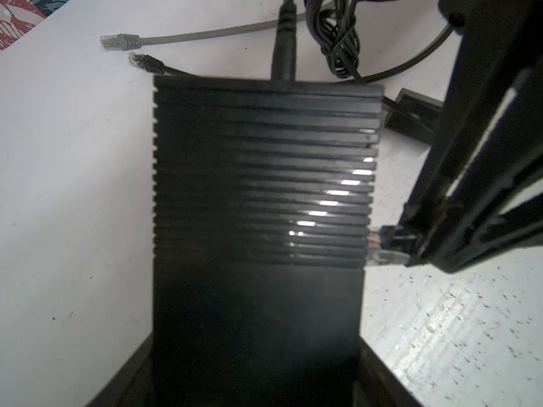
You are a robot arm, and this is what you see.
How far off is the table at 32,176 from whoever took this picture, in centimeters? 21.6 cm
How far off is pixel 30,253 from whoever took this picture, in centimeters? 19.5 cm
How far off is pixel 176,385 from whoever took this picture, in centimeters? 7.1 cm
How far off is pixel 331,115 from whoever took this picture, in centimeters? 6.6 cm
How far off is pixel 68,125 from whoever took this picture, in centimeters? 23.0 cm
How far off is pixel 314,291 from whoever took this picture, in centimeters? 7.1 cm
